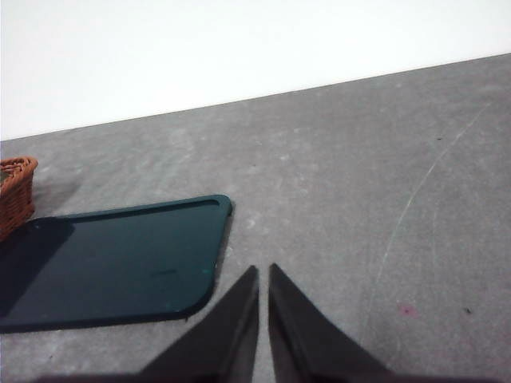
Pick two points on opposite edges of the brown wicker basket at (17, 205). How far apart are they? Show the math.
Physical span ≈ 9.2 cm
Opposite edges: (18, 157), (18, 226)
Span in the image = 226 - 157 = 69 px
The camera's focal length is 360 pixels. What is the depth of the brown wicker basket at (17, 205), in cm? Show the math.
Distance = focal length × physical span / span in the image = 360 × 9.2 / 69 = 48.0 cm
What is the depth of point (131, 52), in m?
0.683
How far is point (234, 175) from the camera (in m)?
0.454
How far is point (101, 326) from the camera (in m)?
0.284
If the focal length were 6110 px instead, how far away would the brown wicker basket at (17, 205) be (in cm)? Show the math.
Distance = focal length × physical span / span in the image = 6110 × 9.2 / 69 = 814.7 cm
